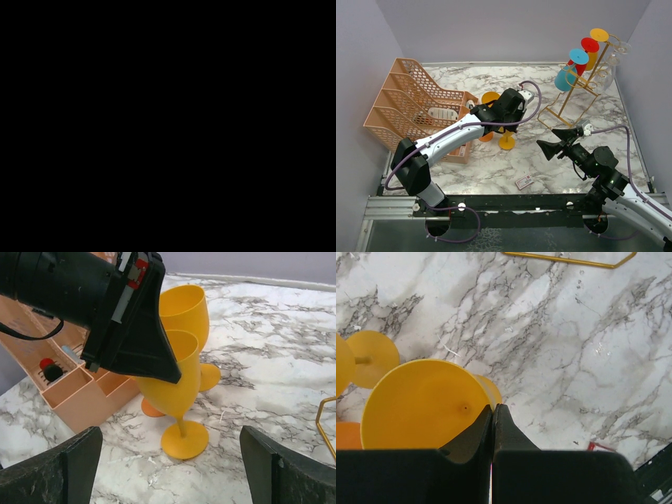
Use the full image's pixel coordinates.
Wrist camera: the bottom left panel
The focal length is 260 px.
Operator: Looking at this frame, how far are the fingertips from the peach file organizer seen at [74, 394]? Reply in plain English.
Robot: It measures 32.9 centimetres.
